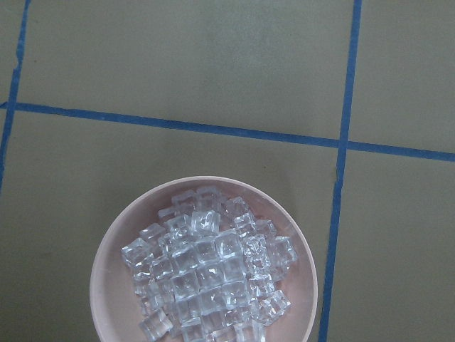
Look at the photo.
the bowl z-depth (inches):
12.6
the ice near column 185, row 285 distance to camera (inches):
13.1
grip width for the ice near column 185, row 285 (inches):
1.0
